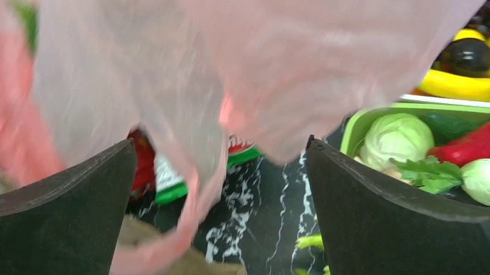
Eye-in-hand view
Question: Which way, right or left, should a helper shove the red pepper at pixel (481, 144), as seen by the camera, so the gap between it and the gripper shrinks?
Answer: left

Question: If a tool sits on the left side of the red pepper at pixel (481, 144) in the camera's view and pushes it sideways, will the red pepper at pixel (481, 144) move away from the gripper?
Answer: yes

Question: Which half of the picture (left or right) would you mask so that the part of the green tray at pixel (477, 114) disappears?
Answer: right

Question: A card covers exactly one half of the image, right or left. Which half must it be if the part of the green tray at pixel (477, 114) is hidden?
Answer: right

